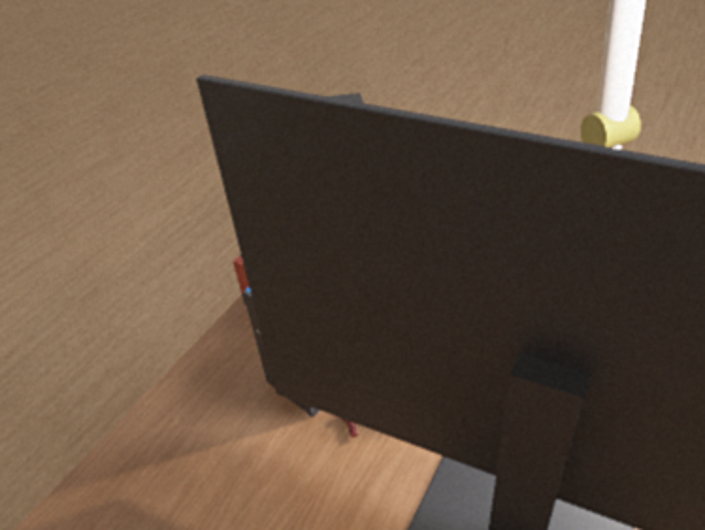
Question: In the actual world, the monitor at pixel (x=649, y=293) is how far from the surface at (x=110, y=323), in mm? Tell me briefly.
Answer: I'd say 1739 millimeters.

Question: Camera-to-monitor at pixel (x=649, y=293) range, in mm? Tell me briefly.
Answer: That's 387 millimeters.

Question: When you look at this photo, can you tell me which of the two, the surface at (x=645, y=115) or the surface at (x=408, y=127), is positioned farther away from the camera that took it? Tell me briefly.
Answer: The farther one is the surface at (x=645, y=115).

